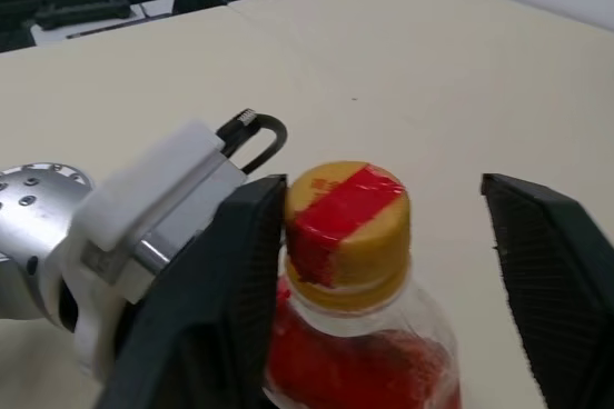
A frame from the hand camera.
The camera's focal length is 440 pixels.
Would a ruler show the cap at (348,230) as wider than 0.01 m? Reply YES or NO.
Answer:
YES
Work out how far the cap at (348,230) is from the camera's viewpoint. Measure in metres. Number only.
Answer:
0.088
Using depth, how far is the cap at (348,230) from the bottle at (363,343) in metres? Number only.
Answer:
0.041
